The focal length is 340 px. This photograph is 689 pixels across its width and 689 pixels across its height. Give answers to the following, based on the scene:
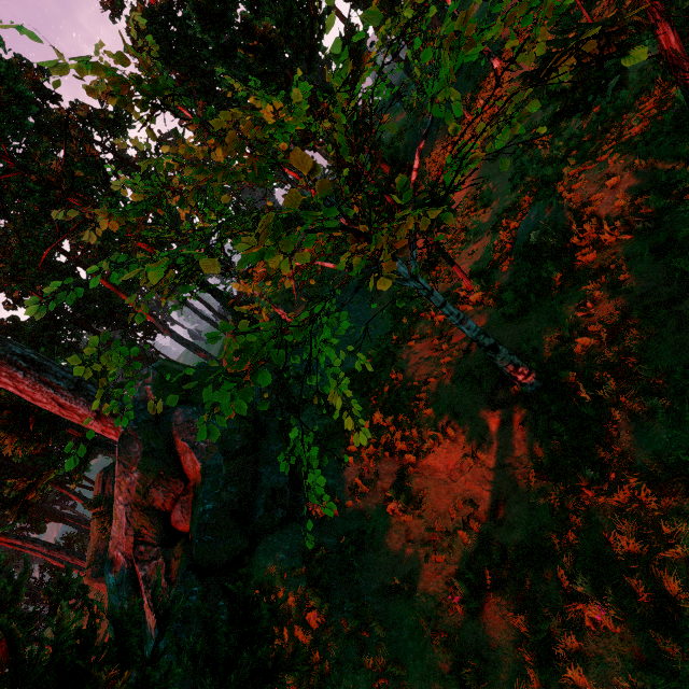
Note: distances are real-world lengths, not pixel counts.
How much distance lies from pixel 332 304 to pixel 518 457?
4.41m

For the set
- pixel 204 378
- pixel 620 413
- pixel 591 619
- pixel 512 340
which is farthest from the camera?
pixel 204 378

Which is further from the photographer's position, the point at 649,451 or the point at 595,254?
the point at 595,254

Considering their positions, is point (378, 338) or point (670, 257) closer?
point (670, 257)

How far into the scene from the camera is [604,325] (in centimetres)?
545

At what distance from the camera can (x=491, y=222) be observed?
46.4ft

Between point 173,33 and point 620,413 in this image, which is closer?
point 620,413

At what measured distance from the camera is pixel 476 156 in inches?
123

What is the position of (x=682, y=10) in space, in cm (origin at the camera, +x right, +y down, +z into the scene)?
(523, -518, 534)

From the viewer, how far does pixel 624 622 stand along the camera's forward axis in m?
3.46

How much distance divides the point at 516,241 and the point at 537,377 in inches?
237

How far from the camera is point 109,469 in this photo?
19.8 metres

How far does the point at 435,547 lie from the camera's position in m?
6.11

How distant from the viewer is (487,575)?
16.7ft

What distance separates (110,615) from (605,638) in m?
4.57

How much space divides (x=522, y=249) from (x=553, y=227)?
1.88m

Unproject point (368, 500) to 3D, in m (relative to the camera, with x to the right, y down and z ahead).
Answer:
(0.55, 3.50, 7.75)

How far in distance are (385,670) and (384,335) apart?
10.5 metres

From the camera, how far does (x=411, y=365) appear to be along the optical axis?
10.0 meters

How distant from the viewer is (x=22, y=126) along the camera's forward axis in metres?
17.9

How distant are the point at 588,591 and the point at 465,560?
217 cm

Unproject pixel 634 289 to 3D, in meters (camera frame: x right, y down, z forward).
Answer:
(4.51, -0.86, 5.36)

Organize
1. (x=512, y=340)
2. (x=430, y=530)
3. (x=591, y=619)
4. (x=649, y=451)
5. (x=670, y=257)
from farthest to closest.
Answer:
(x=512, y=340), (x=430, y=530), (x=670, y=257), (x=649, y=451), (x=591, y=619)
